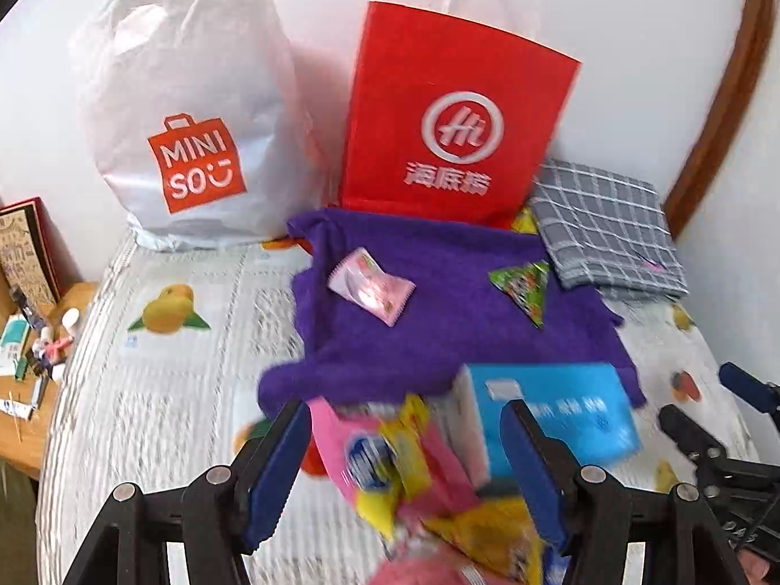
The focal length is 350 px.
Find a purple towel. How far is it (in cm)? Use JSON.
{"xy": [458, 319], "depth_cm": 35.3}
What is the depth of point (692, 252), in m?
0.573
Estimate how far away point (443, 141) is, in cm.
33.2
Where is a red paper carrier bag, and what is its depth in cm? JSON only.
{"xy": [455, 106], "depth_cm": 30.1}
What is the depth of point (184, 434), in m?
0.220
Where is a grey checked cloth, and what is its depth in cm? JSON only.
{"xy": [600, 222], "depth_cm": 47.0}
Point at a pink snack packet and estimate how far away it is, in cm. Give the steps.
Location: (357, 278)
Opposite edges: (339, 263), (404, 304)
Size in the image = √((404 - 339)² + (304 - 263)²) = 77 px
True size ≈ 7.5 cm
Depth = focal length × true size / size in the image = 350 × 7.5 / 77 = 34.1 cm
